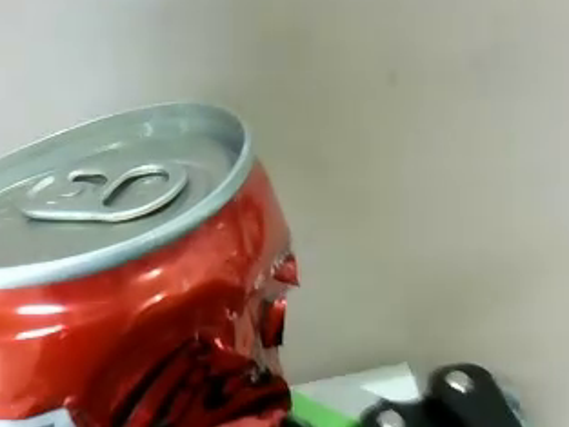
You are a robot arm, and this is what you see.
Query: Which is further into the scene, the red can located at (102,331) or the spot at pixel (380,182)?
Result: The spot at pixel (380,182)
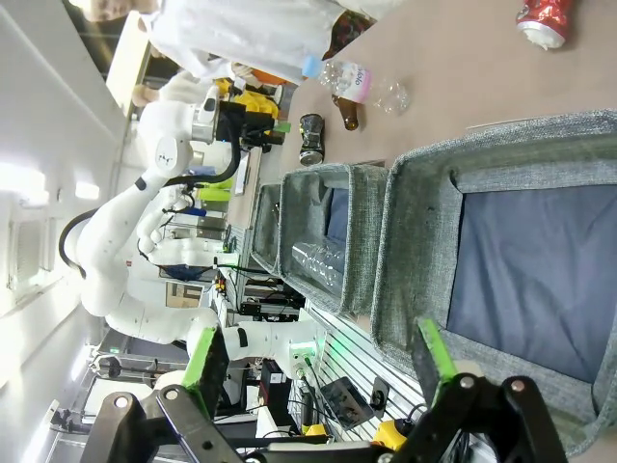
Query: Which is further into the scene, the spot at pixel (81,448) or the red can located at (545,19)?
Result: The spot at pixel (81,448)
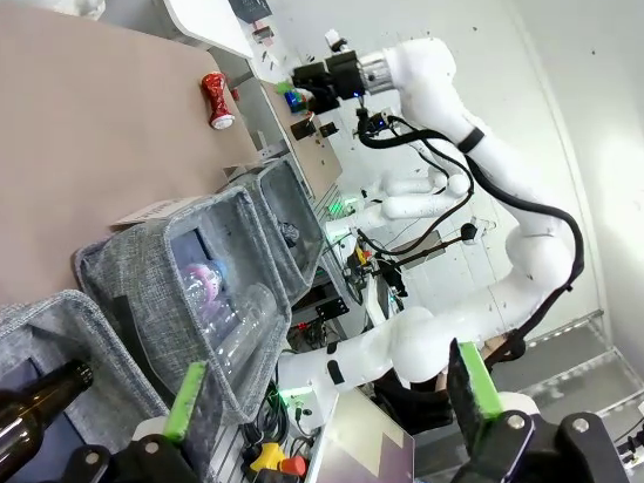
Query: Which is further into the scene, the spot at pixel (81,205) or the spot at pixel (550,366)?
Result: The spot at pixel (550,366)
